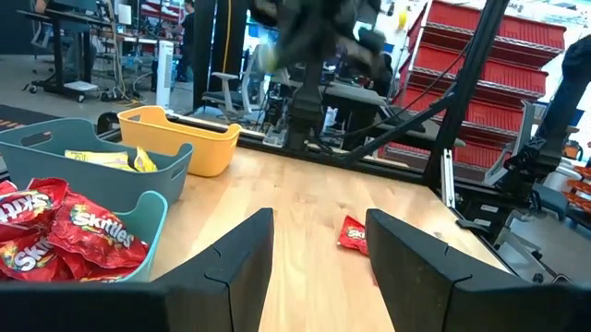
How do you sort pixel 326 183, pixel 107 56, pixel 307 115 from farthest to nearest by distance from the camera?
1. pixel 107 56
2. pixel 307 115
3. pixel 326 183

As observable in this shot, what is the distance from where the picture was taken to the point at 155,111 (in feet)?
2.046

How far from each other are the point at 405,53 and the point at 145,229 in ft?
8.763

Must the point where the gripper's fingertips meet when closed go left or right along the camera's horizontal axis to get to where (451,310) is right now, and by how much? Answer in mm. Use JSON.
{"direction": "right", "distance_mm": 20}

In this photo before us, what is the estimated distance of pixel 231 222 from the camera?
0.432 m

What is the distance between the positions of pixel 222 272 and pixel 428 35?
281.1 cm

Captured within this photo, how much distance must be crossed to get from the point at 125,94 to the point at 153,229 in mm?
4168

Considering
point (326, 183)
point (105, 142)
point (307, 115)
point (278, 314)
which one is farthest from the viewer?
point (307, 115)

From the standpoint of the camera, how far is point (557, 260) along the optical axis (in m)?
2.509

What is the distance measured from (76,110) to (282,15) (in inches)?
148.22

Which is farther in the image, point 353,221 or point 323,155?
point 323,155

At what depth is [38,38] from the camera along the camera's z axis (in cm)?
377.6

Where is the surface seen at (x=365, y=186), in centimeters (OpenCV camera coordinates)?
(15.4, 4.0, 68.4)

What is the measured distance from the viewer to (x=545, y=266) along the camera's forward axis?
90.48 inches

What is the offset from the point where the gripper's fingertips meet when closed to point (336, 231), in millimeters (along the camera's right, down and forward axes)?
(51, 78, 362)

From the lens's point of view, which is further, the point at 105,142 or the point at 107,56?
the point at 107,56

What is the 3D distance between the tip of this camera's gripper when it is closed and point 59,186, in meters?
0.247

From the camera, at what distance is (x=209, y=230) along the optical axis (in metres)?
0.404

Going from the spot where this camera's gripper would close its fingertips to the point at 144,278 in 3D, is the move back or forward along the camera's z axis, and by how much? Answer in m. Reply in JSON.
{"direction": "forward", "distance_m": 0.121}

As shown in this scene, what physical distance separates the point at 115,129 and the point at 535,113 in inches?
103.44

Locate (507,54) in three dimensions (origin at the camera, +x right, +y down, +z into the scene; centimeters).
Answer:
(189.6, -103.6, 268.0)

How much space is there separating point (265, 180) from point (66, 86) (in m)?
4.084

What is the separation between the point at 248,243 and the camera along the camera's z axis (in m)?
0.076

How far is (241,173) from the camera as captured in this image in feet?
1.967

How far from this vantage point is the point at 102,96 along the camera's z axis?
3685 millimetres

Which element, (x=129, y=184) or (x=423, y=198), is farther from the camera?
(x=423, y=198)

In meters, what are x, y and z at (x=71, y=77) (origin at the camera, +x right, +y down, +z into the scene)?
(-2.784, -1.125, 3.644)
